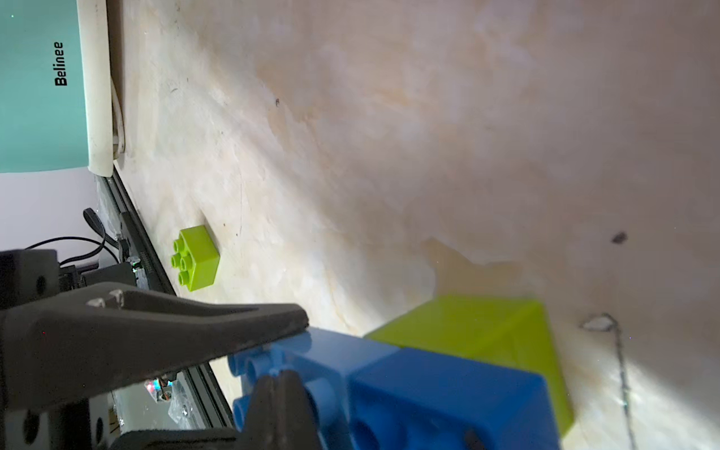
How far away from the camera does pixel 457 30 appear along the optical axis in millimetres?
116

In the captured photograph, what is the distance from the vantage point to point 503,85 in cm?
11.1

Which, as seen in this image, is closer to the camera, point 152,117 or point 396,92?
point 396,92

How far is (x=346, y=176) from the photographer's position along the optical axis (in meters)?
0.16

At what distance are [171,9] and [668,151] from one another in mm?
293

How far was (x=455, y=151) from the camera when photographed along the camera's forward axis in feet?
0.41

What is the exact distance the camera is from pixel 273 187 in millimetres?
199

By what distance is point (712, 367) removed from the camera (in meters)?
0.10

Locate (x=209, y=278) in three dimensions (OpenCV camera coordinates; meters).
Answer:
(-0.112, 0.037, 0.271)

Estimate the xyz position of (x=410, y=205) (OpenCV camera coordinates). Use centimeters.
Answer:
(1.6, -0.7, 14.1)

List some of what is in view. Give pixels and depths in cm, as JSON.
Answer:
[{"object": "lime brick", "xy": [485, 340], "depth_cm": 10.7}]

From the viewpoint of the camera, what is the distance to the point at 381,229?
15.3cm

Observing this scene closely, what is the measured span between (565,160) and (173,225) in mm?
311

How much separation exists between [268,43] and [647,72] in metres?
0.15

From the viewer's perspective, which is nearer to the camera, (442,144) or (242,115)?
(442,144)

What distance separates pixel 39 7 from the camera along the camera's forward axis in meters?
0.29

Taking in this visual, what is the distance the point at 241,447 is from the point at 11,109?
0.45 m

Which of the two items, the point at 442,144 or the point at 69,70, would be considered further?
the point at 69,70
